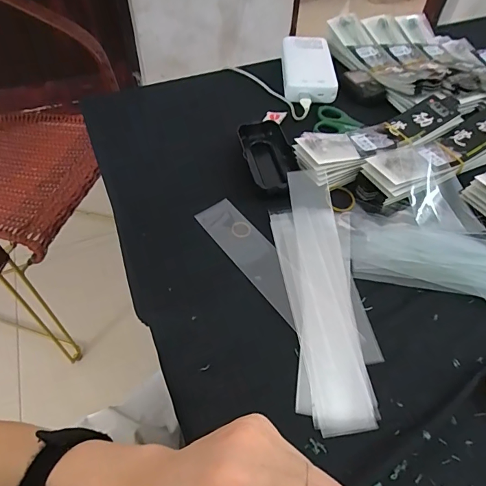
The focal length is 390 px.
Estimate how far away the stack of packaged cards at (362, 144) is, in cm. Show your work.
Edges: (299, 166), (462, 118)
Actual size ≈ 19.6 cm
Apparent size = √((462 - 299)² + (166 - 118)²) = 170 px
Depth = focal length · actual size / apparent size = 390 · 19.6 / 170 = 45.0 cm
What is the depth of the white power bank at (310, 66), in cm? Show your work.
Edges: (313, 37), (313, 102)
Actual size ≈ 9.2 cm
Apparent size = 102 - 37 = 65 px
Depth = focal length · actual size / apparent size = 390 · 9.2 / 65 = 55.2 cm
